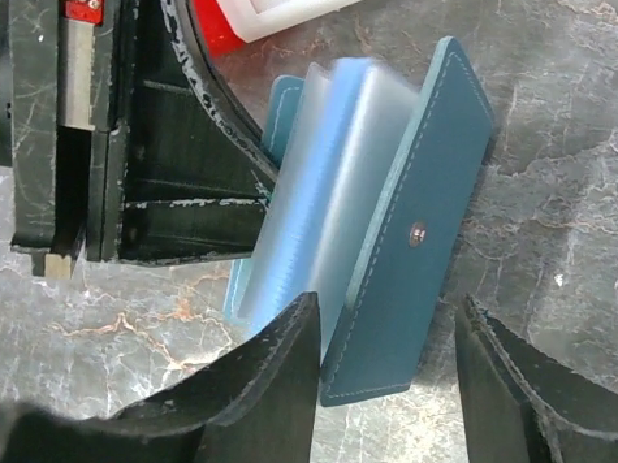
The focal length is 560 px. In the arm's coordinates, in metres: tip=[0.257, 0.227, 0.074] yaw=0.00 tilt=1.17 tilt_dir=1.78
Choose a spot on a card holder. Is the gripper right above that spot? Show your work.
Card holder: pixel (379, 154)
Spot straight below the gripper: (471, 323)
Error right in the image ≈ -0.008 m
Error up in the image ≈ 0.048 m
Image right, in the arm's axes = (cos(yaw), sin(yaw)) = (cos(0.00), sin(0.00)) = (1.000, 0.000)
Image up, in the arm's axes = (-sin(yaw), cos(yaw)) = (0.000, 1.000)
Move = error right · image right + error up · image up = -0.008 · (1.000, 0.000) + 0.048 · (0.000, 1.000) = (-0.008, 0.048) m
Target = tip + move = (0.257, 0.227) + (-0.008, 0.048) = (0.249, 0.275) m
Length of the move = √((-0.008)² + 0.048²) = 0.049 m
Lined up (within 0.02 m)? 0.049 ≥ 0.02, so no
